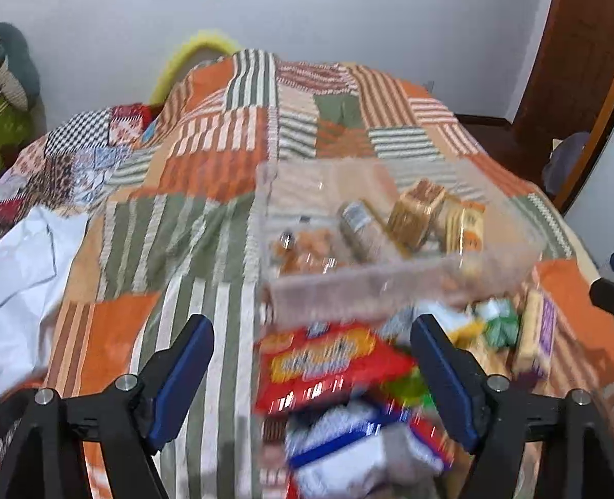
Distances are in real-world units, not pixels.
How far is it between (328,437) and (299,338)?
0.08 m

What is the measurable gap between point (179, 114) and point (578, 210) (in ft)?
5.09

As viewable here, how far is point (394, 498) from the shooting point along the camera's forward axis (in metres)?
0.15

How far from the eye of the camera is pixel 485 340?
212 mm

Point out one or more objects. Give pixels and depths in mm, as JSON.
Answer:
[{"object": "red snack bag", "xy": [329, 366], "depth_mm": 165}, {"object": "patchwork quilt", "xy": [209, 223], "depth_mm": 312}]

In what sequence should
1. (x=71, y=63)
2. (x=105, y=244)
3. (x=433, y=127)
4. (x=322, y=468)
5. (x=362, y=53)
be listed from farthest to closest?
(x=362, y=53) → (x=71, y=63) → (x=433, y=127) → (x=105, y=244) → (x=322, y=468)

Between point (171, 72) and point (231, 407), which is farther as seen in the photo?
point (171, 72)

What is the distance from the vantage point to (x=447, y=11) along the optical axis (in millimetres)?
1231

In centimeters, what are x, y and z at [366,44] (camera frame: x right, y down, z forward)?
(30.0, -104.0, 134.5)

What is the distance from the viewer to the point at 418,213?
284 mm

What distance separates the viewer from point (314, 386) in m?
0.15

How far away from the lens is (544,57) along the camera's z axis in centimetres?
134.2

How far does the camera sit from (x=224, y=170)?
44.0 cm

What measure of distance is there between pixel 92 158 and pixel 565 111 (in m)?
2.40

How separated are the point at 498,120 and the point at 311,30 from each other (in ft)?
5.16

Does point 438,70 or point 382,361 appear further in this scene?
point 438,70

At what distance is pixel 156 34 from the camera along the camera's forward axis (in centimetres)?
104.0

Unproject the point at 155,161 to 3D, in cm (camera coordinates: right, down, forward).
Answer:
(-25.1, -14.2, 46.4)
